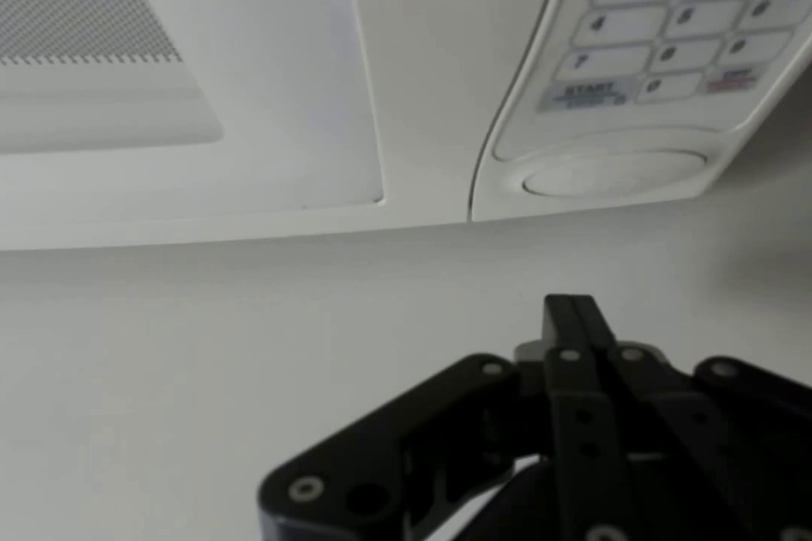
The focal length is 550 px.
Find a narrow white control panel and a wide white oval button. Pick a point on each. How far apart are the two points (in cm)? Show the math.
Narrow white control panel: pixel (651, 83), depth ≈ 15.1 cm
Wide white oval button: pixel (617, 173), depth ≈ 18.7 cm
Gap across the image ≈ 1.8 cm
Depth gap = 18.7 - 15.1 = 3.6 cm
Distance = √(gap across the image² + depth gap²) = √(1.8² + 3.6²) = 4.0 cm
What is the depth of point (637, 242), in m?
0.237
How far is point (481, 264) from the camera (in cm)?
23.1
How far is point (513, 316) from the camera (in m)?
0.223
